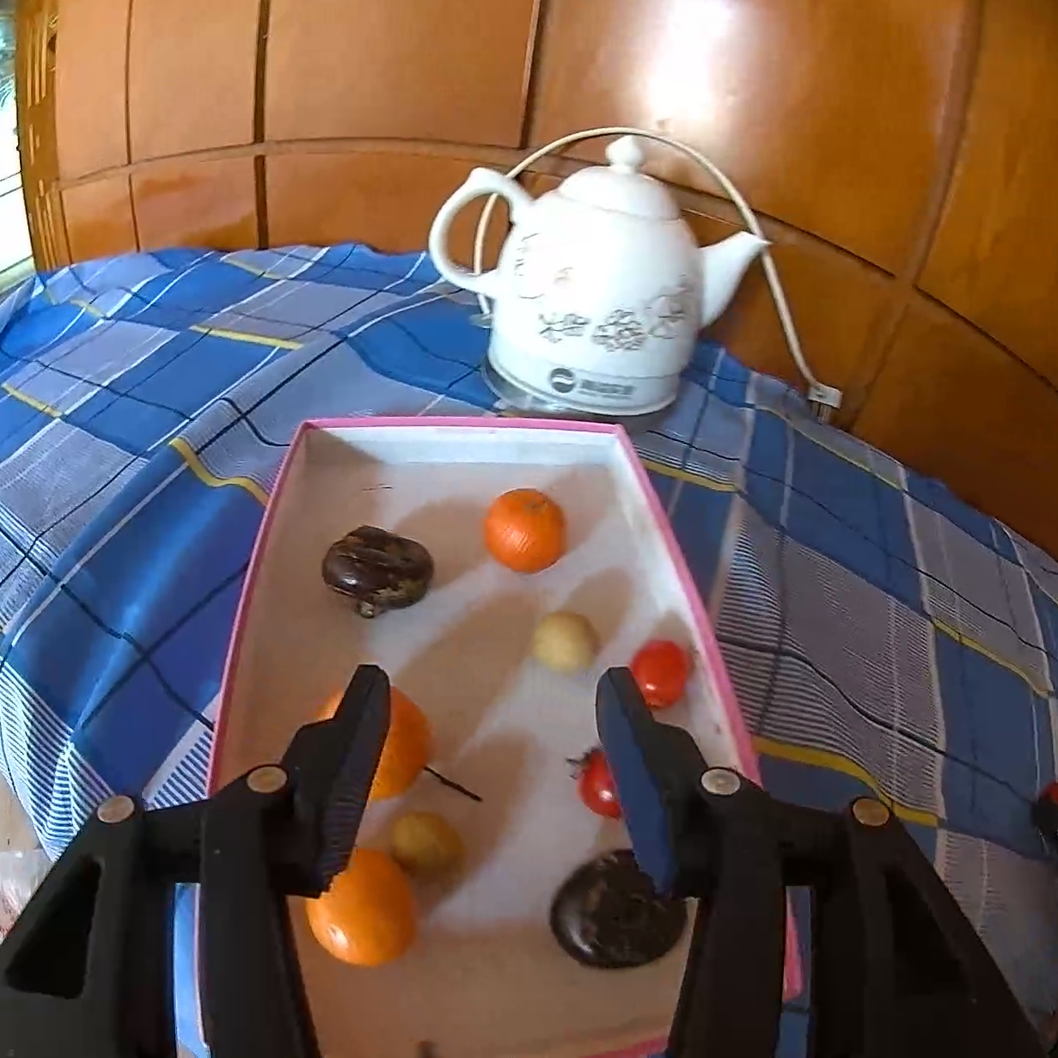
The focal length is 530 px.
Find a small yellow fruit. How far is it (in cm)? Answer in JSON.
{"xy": [565, 642], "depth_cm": 20.7}
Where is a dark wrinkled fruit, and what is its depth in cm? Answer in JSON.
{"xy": [377, 565], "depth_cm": 21.5}
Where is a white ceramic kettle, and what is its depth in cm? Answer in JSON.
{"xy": [603, 294], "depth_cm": 29.0}
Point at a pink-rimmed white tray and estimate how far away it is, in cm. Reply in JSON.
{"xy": [655, 509], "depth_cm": 25.7}
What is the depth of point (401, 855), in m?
0.145
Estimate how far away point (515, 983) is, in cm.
12.9
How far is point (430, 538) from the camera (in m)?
0.266
